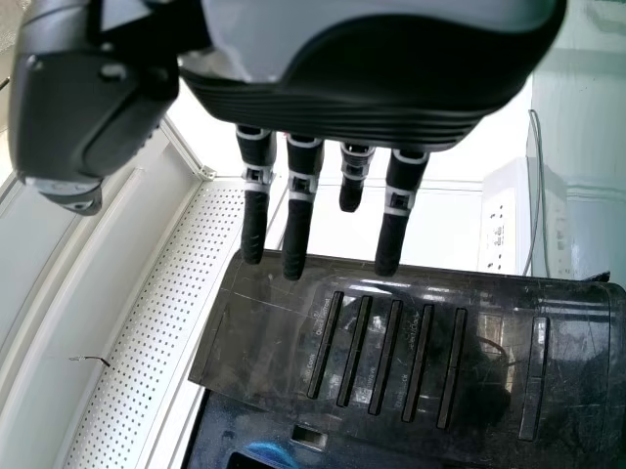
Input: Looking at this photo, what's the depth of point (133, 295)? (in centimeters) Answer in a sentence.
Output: Seen from the camera, point (133, 295) lies at a depth of 91.4 centimeters.
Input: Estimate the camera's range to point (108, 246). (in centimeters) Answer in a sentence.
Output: The range from the camera to point (108, 246) is 83.1 centimeters.
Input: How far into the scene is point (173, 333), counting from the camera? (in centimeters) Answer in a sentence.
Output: The range from the camera to point (173, 333) is 81.3 centimeters.
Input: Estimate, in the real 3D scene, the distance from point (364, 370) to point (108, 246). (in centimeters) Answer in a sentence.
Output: A string stretched from point (364, 370) to point (108, 246) would measure 88.3 centimeters.
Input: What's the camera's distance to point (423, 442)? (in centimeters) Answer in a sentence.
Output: The camera sees point (423, 442) at a depth of 14.6 centimeters.
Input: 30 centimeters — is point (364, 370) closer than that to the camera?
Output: yes
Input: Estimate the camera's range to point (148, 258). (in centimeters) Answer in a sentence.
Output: The camera sees point (148, 258) at a depth of 96.9 centimeters.
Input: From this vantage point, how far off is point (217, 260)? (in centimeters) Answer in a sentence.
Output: Relative to the camera, point (217, 260) sits at a depth of 92.1 centimeters.
